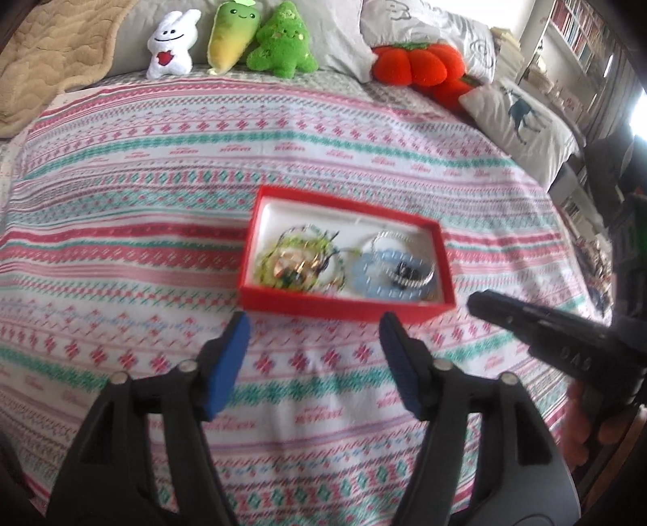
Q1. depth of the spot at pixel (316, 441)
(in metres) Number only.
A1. 0.155

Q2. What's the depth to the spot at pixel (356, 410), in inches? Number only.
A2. 7.0

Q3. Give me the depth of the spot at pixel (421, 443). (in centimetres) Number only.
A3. 16.0

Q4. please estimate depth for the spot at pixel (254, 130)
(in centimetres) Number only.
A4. 31.0

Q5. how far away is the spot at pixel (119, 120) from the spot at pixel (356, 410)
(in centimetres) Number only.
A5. 49.2

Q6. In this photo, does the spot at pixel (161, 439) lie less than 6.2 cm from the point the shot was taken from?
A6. No

